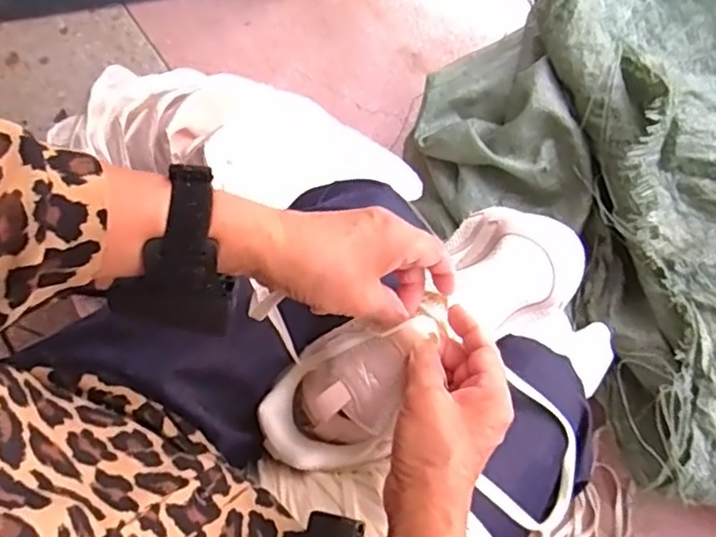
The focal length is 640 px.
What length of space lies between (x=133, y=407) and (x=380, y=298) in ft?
0.559

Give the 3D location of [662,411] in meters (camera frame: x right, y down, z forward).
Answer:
(0.303, 0.143, 0.641)

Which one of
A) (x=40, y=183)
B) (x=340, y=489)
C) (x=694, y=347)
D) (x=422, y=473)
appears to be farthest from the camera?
(x=694, y=347)

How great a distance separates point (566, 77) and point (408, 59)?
0.342 m

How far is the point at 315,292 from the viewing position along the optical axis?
0.354 metres

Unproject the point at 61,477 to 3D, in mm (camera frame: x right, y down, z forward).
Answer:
(-134, 94, 291)

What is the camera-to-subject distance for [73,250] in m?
0.300

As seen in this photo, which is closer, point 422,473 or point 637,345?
point 422,473

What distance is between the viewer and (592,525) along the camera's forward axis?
0.825 m

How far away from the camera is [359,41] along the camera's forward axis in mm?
1034

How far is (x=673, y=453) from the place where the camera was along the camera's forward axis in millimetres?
646

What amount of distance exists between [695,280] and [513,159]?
236 millimetres

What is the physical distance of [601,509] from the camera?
0.831m

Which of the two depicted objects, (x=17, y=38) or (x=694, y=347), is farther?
(x=17, y=38)

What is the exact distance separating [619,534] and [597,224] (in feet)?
1.316

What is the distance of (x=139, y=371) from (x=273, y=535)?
134 millimetres

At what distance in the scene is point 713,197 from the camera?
0.674 metres

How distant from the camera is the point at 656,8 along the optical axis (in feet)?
2.689

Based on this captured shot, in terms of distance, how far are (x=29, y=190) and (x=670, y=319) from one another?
60.6 centimetres

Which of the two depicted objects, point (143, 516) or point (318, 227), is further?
point (318, 227)

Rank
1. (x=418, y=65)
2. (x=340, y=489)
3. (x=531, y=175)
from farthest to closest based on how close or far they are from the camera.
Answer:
(x=418, y=65)
(x=531, y=175)
(x=340, y=489)

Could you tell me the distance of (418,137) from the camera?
0.825 m

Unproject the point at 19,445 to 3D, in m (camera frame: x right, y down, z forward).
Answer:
(-0.144, 0.076, 0.275)
